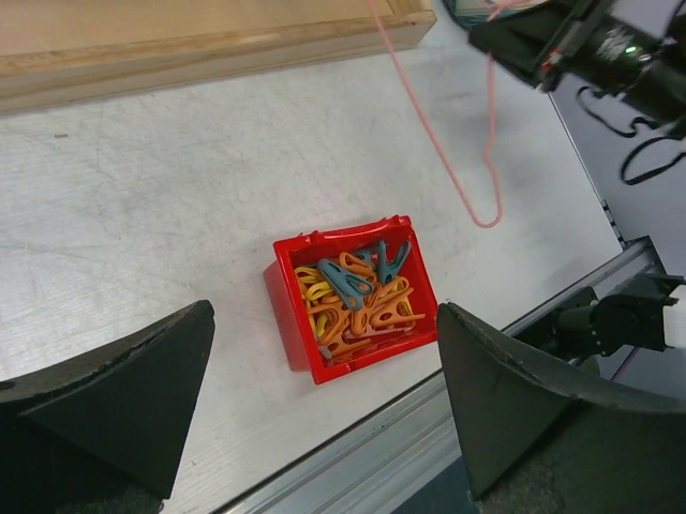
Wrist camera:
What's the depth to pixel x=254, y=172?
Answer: Around 0.433 m
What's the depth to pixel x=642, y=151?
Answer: Around 0.675 m
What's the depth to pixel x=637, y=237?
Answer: Around 0.728 m
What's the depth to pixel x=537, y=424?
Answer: Around 0.074 m
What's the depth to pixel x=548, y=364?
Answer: Around 0.089 m
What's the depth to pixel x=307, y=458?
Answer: Around 0.388 m
